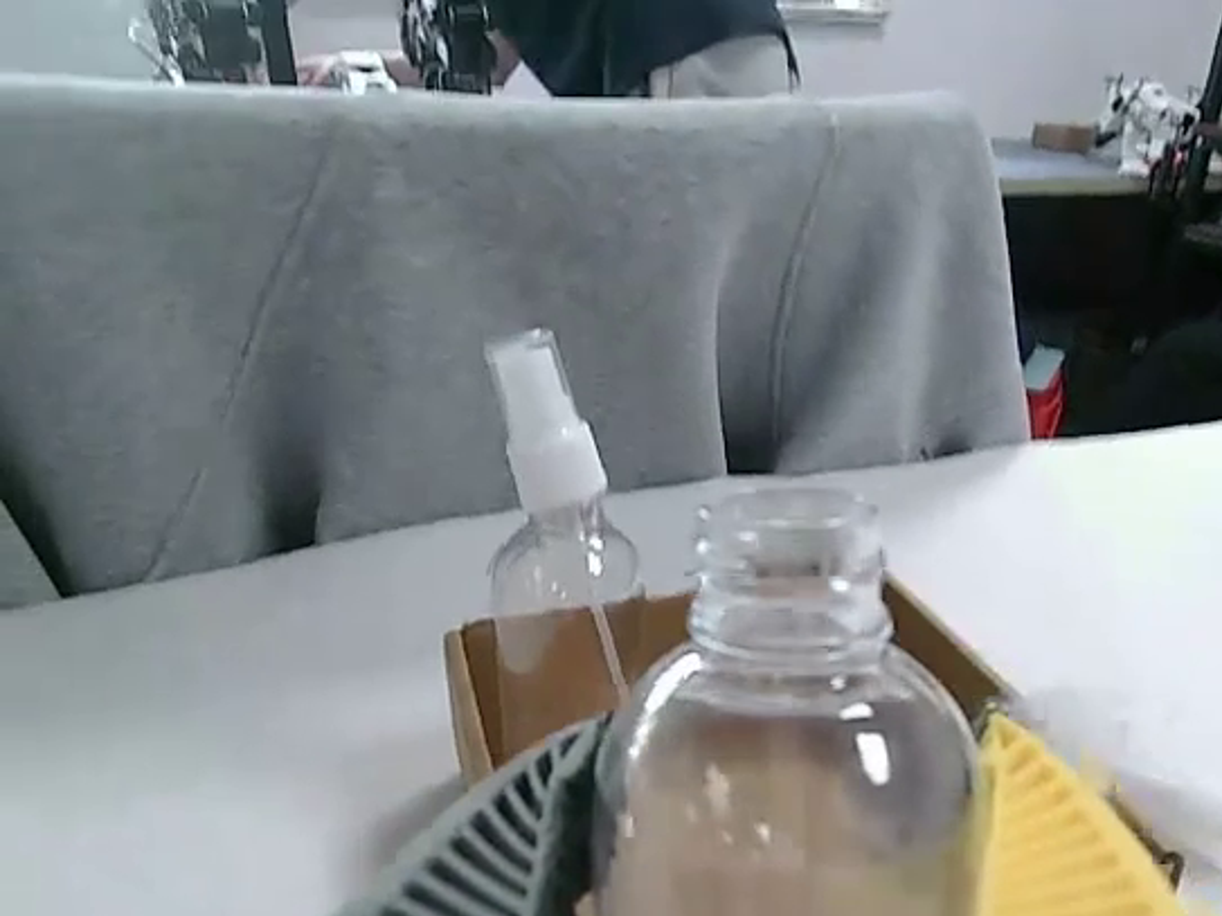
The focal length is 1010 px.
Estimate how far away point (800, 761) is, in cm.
9.8
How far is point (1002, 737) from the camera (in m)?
0.113
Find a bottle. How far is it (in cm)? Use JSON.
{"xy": [788, 775], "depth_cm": 9.8}
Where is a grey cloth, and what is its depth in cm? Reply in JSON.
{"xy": [257, 282], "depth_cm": 42.9}
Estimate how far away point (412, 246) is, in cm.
43.7
